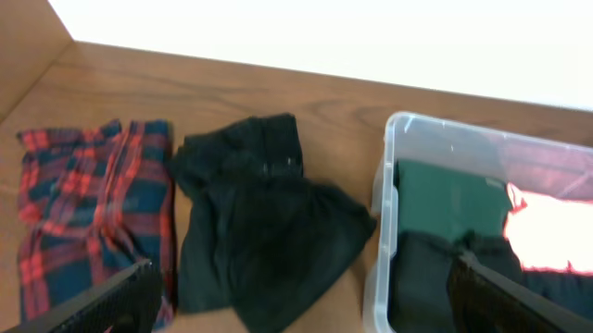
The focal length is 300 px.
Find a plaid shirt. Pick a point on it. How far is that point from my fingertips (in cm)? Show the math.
Where the fingertips would meet: pixel (295, 273), depth ≈ 9.5 cm
Plaid shirt: pixel (95, 193), depth ≈ 40.8 cm
Ahead = object depth − fingertip depth = 40.8 − 9.5 = 31.3 cm
Right of the fingertips ≈ -27.6 cm
Down from the fingertips ≈ 0.3 cm
Straight-line distance = √(ahead² + right² + down²) = √(31.3² + (-27.6)² + 0.3²) = 41.7 cm
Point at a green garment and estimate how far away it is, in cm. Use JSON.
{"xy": [454, 202], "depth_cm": 40.0}
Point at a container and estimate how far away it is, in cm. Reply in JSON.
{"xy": [547, 166], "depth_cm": 40.8}
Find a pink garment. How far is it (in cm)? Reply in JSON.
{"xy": [548, 228], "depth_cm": 39.9}
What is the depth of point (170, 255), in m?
0.392
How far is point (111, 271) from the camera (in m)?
0.358
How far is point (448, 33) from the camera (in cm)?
50.6
